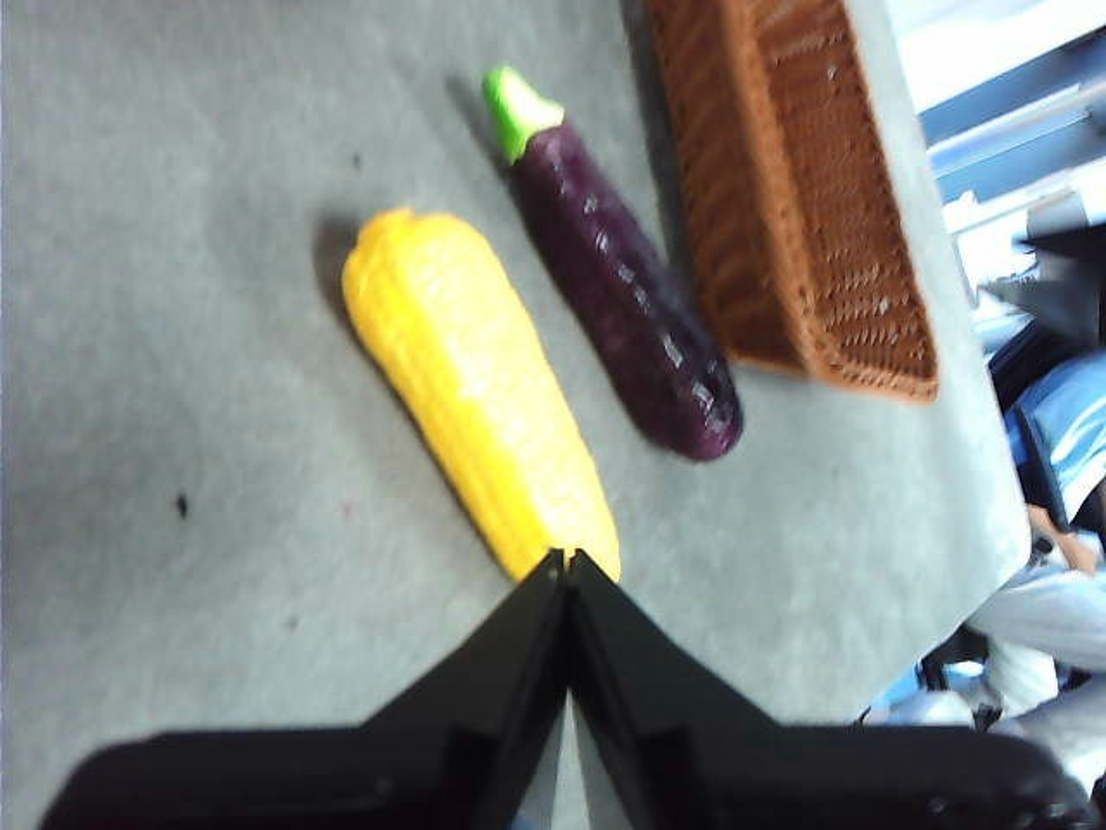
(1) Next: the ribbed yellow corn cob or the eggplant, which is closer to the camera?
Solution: The ribbed yellow corn cob
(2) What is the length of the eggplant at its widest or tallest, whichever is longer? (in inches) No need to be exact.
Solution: 6in
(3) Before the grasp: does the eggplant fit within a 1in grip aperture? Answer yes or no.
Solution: No
